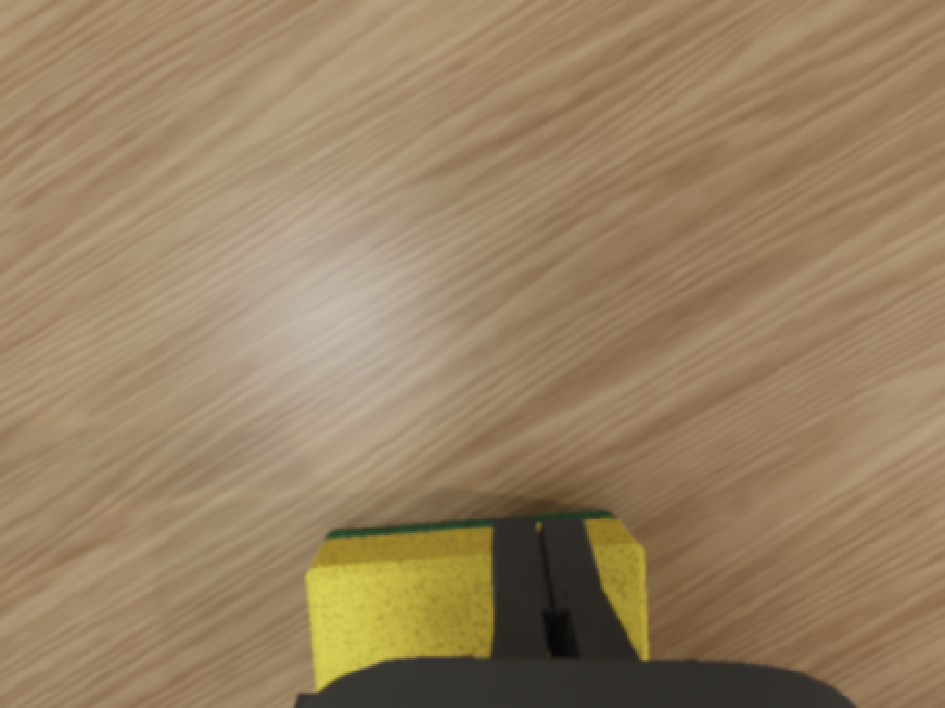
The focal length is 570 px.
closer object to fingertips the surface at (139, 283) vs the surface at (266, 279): The surface at (266, 279).
